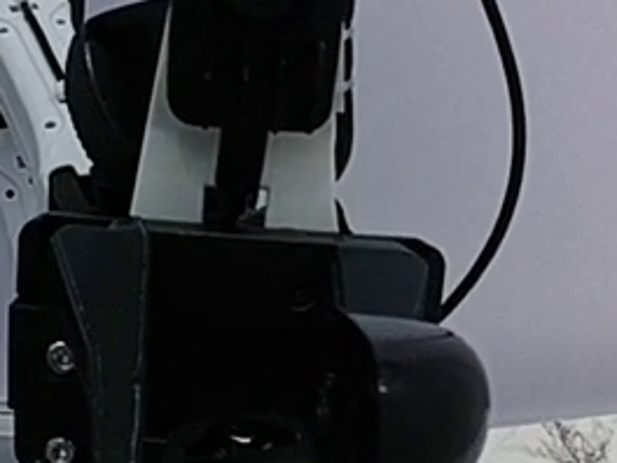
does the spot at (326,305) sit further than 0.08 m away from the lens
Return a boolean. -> True
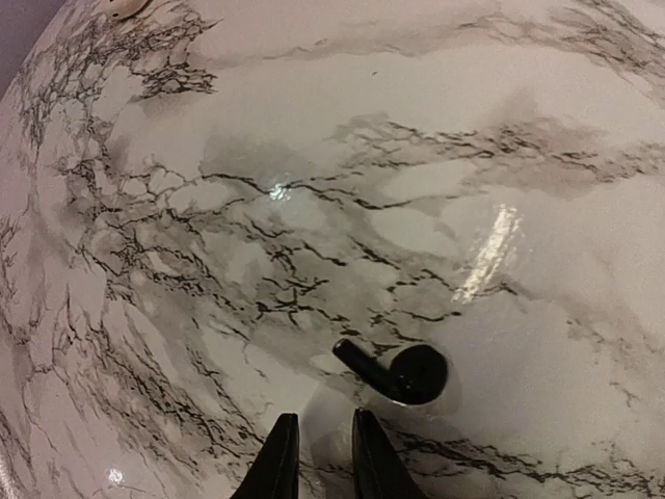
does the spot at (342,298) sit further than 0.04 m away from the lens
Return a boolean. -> True
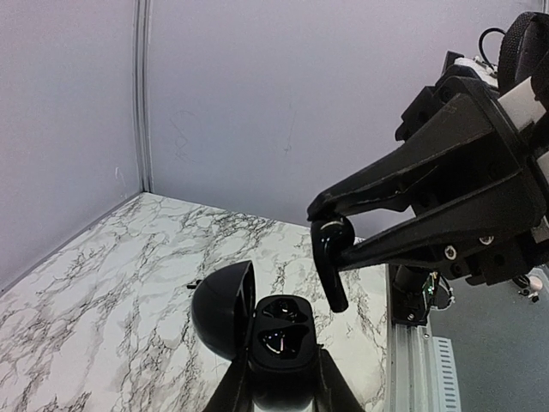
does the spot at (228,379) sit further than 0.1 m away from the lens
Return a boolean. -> False
